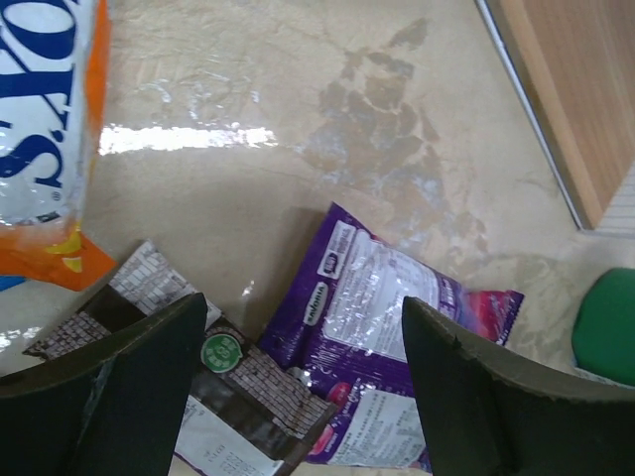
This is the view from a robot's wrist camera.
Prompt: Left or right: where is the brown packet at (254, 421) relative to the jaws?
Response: Left.

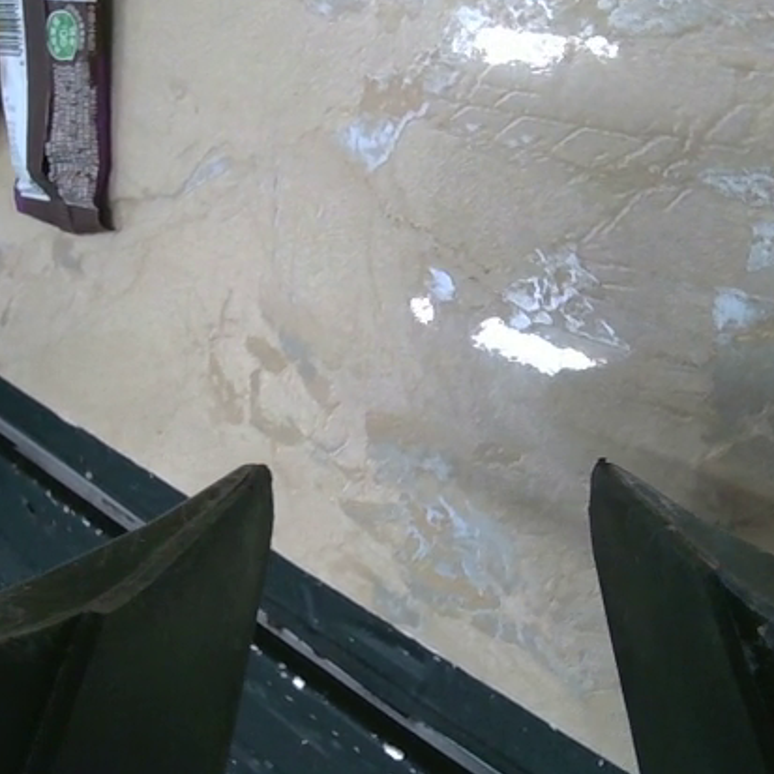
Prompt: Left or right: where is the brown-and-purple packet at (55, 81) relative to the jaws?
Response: Left.

